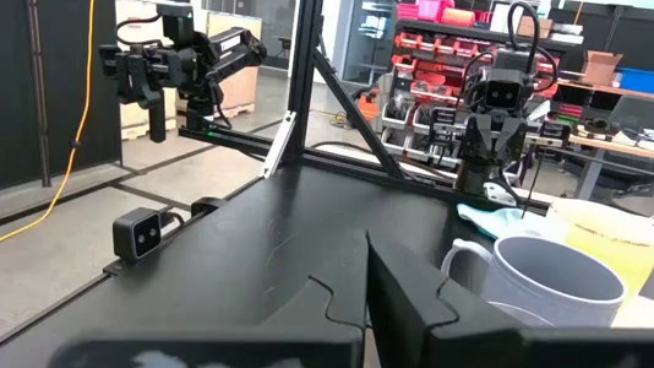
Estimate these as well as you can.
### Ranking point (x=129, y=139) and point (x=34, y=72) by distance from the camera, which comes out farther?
Point (x=129, y=139) is the more distant one.

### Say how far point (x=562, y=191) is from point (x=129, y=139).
Best guess: 3.22 m.

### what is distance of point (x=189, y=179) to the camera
Estimated at 2.59 m.

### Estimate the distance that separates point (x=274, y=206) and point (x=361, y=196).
Close to 0.16 m.

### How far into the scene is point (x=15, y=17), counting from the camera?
Roughly 1.81 m.

